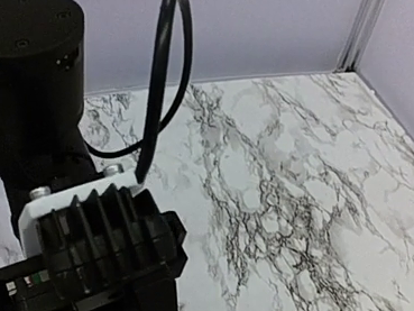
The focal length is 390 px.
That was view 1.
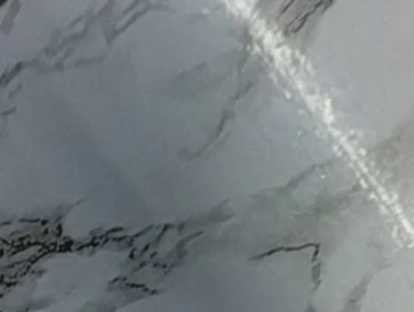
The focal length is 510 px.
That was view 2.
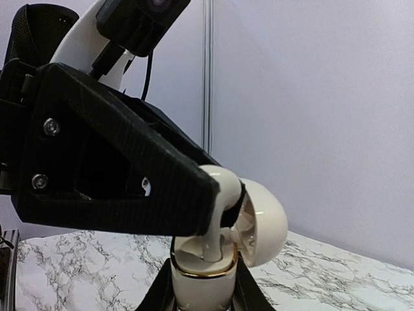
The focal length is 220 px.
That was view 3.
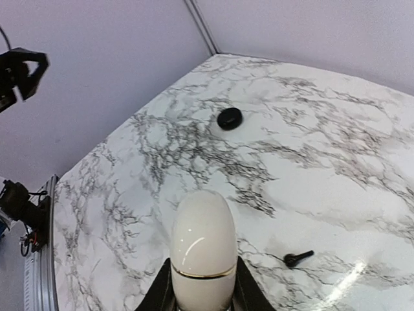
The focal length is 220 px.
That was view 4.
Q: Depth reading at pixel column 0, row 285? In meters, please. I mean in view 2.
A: Depth: 0.124 meters.
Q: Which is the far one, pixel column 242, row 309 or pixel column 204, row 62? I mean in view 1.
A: Pixel column 204, row 62 is deeper.
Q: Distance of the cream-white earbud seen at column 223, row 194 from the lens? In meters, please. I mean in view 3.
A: Around 0.059 meters.
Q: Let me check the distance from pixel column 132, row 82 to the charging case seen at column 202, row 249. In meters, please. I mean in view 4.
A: Approximately 0.717 meters.
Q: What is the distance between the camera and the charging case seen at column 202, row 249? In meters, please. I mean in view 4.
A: It's about 0.062 meters away.
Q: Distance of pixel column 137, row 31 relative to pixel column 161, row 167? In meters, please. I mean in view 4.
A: The distance is about 0.484 meters.
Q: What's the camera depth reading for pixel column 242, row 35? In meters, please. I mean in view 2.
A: 0.112 meters or so.
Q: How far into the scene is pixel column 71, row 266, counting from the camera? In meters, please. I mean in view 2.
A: Somewhere near 0.123 meters.
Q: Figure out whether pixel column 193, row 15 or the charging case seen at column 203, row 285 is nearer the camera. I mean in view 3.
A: That's the charging case seen at column 203, row 285.
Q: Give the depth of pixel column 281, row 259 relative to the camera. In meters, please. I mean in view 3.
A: 0.469 meters.
